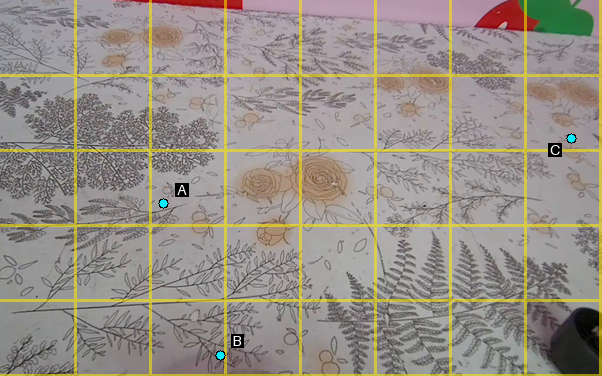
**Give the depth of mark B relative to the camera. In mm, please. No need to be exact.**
193

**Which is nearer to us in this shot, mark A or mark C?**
mark A

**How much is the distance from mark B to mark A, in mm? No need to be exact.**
102

